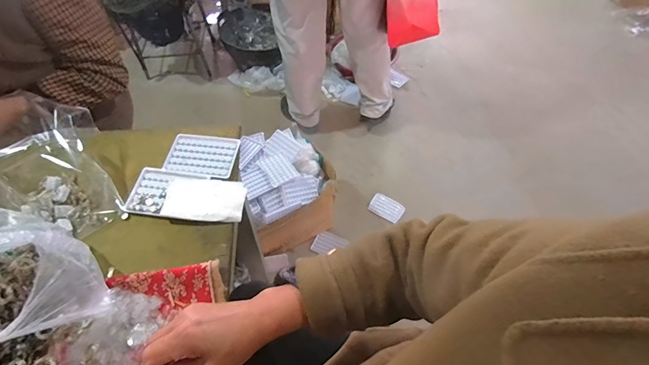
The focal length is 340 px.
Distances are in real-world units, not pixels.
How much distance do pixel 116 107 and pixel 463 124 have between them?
1470 mm

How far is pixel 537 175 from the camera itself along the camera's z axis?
1.38 meters

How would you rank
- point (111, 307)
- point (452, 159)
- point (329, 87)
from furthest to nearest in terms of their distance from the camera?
point (329, 87), point (452, 159), point (111, 307)

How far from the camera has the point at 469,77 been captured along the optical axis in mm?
1839

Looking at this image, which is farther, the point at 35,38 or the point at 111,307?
the point at 35,38

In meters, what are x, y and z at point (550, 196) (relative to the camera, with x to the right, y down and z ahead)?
(0.844, 0.055, 1.370)

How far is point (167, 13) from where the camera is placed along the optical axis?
146.5 centimetres

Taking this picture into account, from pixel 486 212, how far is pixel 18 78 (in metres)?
1.53

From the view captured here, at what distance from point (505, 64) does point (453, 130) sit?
0.52 metres

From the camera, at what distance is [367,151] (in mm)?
1603

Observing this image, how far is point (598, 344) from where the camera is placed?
0.18 meters

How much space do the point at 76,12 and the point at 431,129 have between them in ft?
4.33

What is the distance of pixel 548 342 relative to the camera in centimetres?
19.0

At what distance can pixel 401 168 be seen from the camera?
1.54 meters

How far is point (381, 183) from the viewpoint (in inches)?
58.51

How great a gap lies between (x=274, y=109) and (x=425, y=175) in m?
0.73

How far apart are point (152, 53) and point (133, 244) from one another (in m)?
1.63

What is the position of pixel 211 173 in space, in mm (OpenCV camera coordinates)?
(-205, -16, 609)

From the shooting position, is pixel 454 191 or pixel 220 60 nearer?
pixel 454 191

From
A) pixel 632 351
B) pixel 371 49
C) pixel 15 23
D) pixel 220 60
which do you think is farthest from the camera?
pixel 220 60

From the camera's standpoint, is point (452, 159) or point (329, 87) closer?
point (452, 159)

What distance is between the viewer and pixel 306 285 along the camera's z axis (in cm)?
35.8

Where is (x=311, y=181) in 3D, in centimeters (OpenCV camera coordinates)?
(-4.4, -0.3, 109.2)
